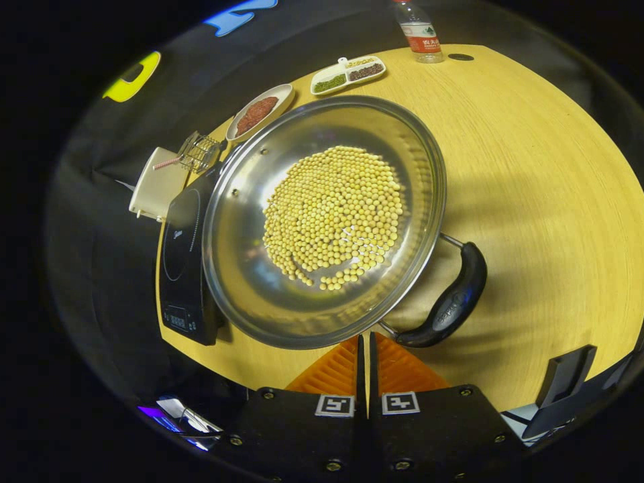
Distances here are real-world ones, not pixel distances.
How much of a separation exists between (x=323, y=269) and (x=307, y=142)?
0.607ft

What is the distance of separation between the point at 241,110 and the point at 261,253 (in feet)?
1.620

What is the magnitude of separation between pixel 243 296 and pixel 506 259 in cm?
26.9

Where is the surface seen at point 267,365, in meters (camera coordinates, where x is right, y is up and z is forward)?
(-0.087, -0.194, 0.251)

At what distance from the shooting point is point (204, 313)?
0.938ft

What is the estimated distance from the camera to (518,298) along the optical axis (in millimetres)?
123

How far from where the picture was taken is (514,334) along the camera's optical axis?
11.5 cm

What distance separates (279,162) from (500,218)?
27.6cm

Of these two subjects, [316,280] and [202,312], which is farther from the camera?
[202,312]

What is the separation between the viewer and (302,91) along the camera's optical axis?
400mm

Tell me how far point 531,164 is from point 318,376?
0.956 feet

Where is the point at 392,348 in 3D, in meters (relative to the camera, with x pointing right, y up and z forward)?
(0.039, -0.073, 0.109)

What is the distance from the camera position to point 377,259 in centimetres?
18.9

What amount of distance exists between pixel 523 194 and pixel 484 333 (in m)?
0.161

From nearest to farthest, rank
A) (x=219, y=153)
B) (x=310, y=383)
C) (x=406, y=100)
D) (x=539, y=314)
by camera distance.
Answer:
1. (x=310, y=383)
2. (x=539, y=314)
3. (x=406, y=100)
4. (x=219, y=153)

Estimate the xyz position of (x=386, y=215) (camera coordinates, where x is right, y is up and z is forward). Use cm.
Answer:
(5.9, 2.8, 19.3)

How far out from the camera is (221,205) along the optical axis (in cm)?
27.1

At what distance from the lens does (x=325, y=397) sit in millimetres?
63

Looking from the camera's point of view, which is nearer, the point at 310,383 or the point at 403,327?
the point at 310,383

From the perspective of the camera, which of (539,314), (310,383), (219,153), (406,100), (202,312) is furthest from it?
(219,153)

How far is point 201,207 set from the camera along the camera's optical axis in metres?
0.336

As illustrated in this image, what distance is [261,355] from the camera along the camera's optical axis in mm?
260
